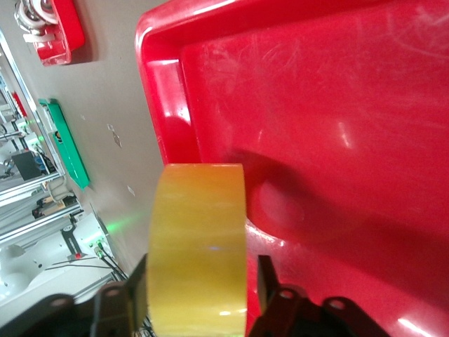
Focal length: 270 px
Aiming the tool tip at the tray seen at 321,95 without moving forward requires 5.9 cm right and 10.0 cm up.
